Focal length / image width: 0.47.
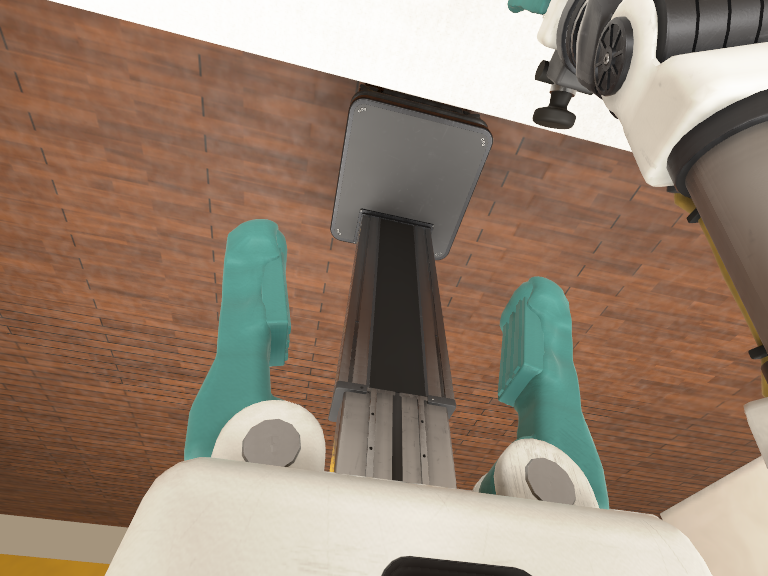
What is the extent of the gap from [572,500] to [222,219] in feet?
5.211

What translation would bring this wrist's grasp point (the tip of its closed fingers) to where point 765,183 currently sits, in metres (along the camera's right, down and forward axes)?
(0.135, -0.034, 0.015)

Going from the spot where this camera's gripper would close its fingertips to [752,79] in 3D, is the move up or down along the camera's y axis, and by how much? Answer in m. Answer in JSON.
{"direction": "up", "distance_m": 0.077}

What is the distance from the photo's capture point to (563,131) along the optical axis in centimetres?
52.3

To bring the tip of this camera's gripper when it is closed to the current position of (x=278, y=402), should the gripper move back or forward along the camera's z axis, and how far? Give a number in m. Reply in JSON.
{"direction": "back", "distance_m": 0.055}

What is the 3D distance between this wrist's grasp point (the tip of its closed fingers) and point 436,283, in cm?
84.5

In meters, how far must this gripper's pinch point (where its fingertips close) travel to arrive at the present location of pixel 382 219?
1.052

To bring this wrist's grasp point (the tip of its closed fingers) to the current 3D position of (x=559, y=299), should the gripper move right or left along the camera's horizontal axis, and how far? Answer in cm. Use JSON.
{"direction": "right", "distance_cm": 4.7}

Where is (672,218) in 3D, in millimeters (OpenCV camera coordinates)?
(1096, -264, 1421)

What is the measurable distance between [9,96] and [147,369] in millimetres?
1380

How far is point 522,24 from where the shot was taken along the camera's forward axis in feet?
1.471

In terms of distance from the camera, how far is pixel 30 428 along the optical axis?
2.498 metres

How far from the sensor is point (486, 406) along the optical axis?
2210mm

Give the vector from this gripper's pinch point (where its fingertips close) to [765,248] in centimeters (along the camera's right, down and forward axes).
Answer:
(13.2, -1.0, 1.2)

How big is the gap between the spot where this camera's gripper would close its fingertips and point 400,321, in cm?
69.9

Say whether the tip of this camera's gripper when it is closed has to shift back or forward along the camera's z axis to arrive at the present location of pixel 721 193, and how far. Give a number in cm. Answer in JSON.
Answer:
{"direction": "forward", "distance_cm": 2.8}

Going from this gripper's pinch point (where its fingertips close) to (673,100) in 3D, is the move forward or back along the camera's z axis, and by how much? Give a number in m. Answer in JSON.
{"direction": "forward", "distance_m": 0.041}

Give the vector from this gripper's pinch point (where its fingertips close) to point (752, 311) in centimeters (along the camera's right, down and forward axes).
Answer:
(13.3, 1.3, 1.8)

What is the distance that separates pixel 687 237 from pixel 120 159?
84.73 inches

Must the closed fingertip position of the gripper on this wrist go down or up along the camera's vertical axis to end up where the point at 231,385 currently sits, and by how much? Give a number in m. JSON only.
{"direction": "down", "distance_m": 0.023}
